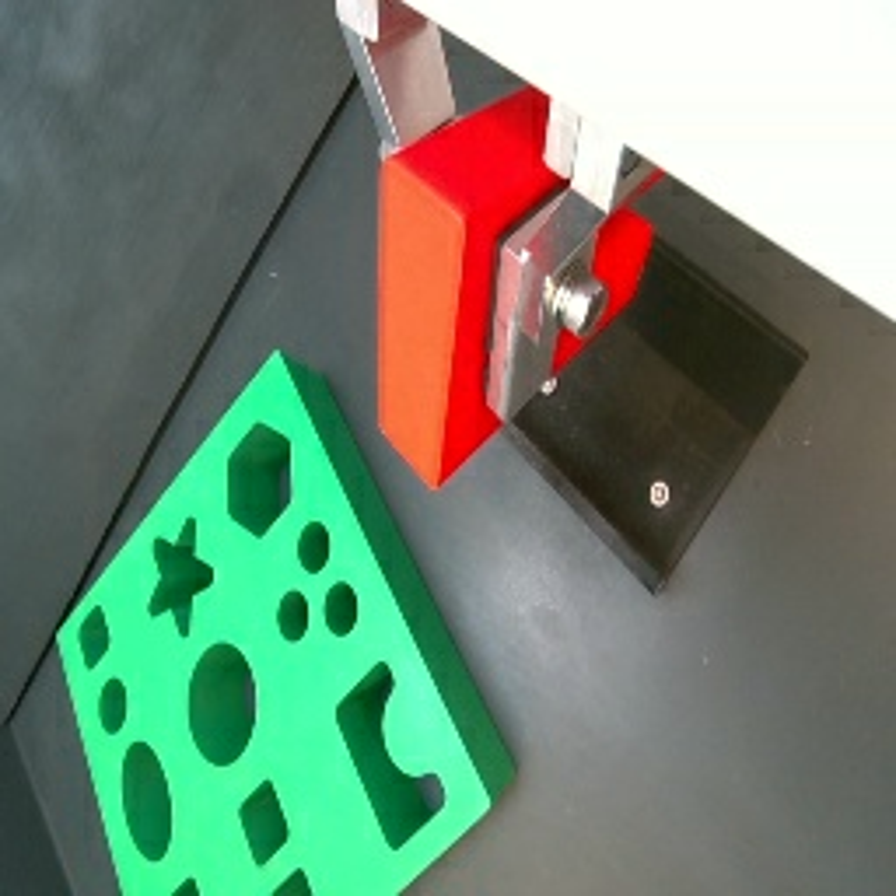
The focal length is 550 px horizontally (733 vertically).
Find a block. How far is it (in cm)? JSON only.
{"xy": [267, 691], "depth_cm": 31.1}
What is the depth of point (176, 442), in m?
0.428
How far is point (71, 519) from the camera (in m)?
0.429
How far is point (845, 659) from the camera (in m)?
0.251
